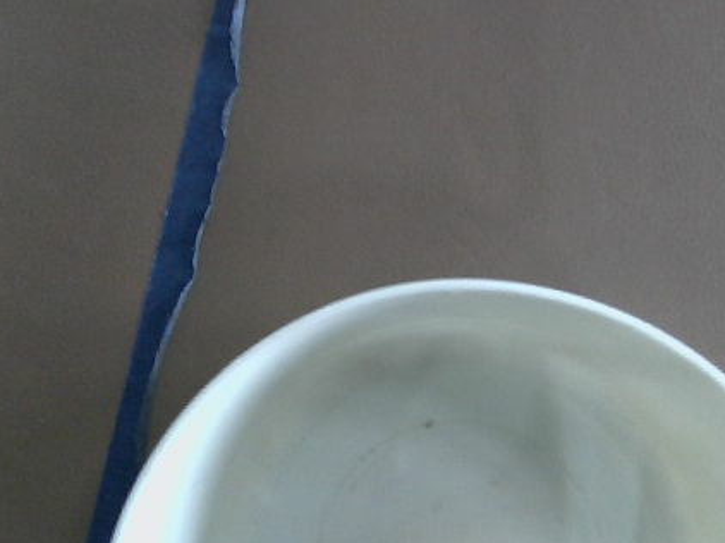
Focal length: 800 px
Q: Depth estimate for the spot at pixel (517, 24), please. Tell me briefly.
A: 17.6 cm or so.
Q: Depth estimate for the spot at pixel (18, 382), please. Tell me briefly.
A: About 18.5 cm.
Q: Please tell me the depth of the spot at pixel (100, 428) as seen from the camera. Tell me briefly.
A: Approximately 18.4 cm.
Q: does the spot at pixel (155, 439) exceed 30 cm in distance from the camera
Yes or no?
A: no
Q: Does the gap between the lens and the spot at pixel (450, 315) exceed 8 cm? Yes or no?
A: yes
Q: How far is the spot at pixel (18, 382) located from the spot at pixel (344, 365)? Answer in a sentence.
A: I'd say 7.7 cm.
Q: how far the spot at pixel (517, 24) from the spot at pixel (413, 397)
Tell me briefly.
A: Roughly 8.6 cm in a straight line.
